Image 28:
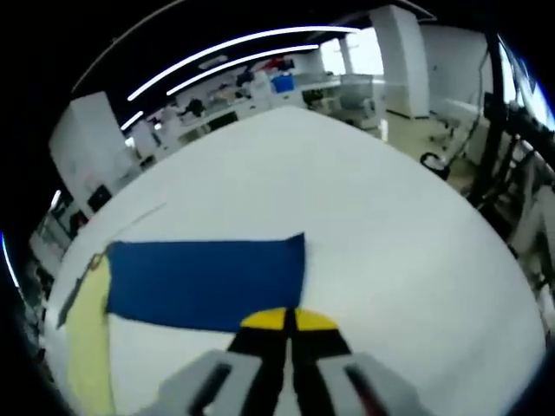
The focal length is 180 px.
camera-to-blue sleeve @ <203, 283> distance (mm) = 164
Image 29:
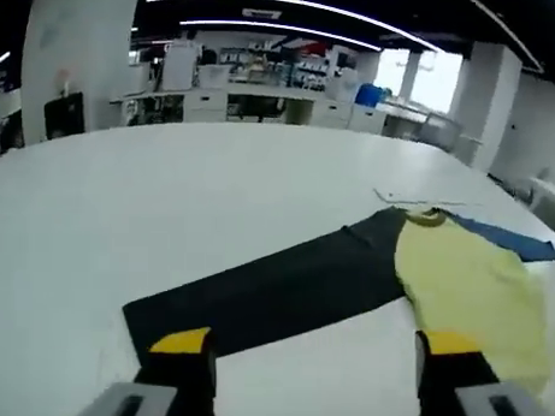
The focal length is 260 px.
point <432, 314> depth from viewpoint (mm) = 237
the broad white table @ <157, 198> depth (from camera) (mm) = 424
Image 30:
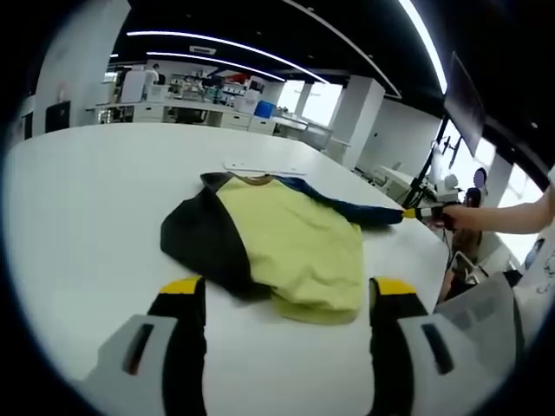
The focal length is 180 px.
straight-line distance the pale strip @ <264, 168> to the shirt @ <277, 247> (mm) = 353
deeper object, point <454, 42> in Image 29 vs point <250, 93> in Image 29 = point <454, 42> in Image 29
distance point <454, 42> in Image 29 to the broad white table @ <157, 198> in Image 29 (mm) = 6363
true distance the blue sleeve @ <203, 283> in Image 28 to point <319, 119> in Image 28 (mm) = 506
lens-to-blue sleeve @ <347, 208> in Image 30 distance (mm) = 441
